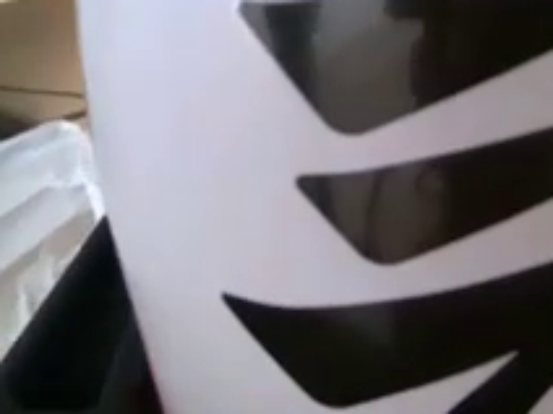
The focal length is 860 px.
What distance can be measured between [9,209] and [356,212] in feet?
1.77

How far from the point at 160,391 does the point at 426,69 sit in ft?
0.16

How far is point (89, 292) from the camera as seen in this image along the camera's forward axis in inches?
3.83

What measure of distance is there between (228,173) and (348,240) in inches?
0.40

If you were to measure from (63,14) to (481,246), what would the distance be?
813 millimetres

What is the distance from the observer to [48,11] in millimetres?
831

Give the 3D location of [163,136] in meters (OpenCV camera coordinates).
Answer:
(-0.008, -0.005, 0.066)

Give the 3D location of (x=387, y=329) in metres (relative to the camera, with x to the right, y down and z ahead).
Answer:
(0.009, 0.009, 0.065)

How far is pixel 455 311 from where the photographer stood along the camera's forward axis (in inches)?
2.47

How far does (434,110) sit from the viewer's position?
0.06 meters

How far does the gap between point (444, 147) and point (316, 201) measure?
0.033 ft

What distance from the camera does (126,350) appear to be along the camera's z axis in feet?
0.29

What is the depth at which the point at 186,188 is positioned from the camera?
66 millimetres

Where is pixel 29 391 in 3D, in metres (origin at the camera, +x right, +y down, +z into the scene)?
(-0.023, 0.018, 0.085)

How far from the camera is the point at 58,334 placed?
3.60 inches

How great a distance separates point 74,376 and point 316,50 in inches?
1.87

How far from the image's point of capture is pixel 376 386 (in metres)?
0.07

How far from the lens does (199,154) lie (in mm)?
64
